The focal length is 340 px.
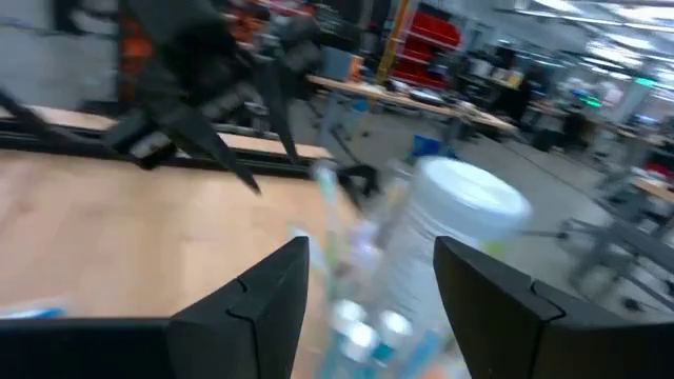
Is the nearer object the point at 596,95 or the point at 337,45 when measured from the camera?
the point at 337,45

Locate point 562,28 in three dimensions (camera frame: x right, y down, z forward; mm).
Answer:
(3063, -2216, 4595)

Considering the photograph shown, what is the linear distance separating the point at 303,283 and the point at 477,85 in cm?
439.5

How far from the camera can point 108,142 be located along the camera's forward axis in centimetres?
23.6

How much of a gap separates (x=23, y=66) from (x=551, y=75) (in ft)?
19.206

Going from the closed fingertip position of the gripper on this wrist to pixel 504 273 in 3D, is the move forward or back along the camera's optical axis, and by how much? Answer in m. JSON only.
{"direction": "back", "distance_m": 0.032}

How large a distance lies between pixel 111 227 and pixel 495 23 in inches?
213.39

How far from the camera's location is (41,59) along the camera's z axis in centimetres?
249.8

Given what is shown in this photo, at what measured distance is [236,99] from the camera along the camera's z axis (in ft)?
0.887

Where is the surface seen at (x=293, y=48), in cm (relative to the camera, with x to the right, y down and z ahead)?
(-3.6, -11.1, 26.5)

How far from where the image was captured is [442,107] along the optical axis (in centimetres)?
258.8

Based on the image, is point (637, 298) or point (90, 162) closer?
point (90, 162)

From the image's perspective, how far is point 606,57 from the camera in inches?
178.44

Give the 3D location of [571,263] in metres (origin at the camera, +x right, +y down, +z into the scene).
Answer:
(1.782, 0.558, 2.580)

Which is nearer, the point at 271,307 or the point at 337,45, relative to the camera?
the point at 271,307

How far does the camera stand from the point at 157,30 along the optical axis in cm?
20.8

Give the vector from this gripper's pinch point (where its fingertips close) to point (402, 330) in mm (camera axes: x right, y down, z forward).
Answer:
(45, 101, 183)

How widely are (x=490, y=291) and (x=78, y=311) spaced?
389 mm

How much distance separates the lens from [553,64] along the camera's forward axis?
472.2 cm

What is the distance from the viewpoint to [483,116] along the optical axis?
288.8cm

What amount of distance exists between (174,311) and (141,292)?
4.4cm

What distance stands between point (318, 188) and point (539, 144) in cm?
538.8

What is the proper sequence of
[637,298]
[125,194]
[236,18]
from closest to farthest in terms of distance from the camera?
1. [125,194]
2. [236,18]
3. [637,298]

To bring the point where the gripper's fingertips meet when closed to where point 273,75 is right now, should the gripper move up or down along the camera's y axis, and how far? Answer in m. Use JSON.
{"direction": "up", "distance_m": 0.104}

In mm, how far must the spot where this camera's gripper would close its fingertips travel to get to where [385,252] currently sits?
256

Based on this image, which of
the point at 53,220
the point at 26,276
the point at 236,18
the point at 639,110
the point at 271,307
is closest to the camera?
the point at 271,307

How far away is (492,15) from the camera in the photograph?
181.52 inches
